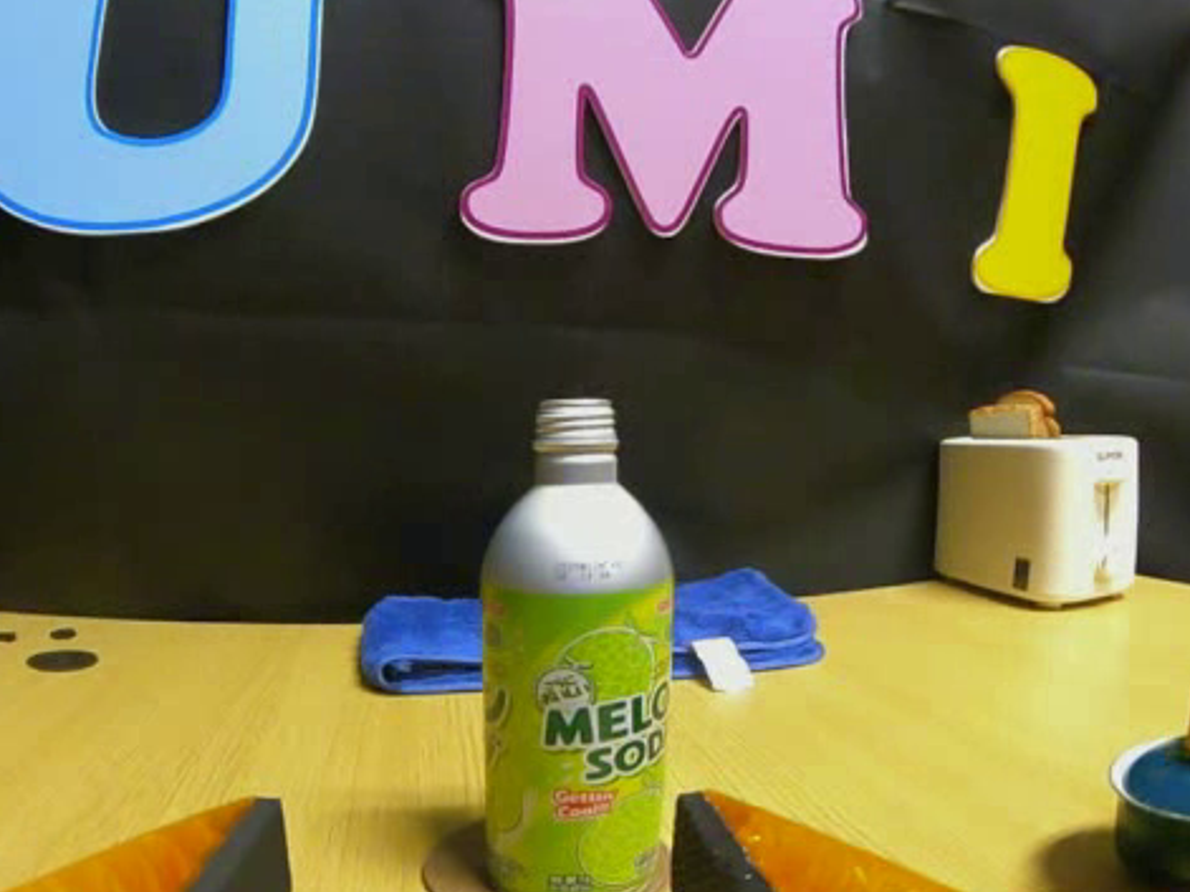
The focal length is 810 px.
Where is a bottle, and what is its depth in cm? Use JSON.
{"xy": [577, 675], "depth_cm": 21.6}
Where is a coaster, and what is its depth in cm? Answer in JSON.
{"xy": [463, 885], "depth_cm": 24.3}
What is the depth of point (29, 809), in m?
0.28
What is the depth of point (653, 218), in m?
0.57
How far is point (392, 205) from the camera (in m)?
0.55
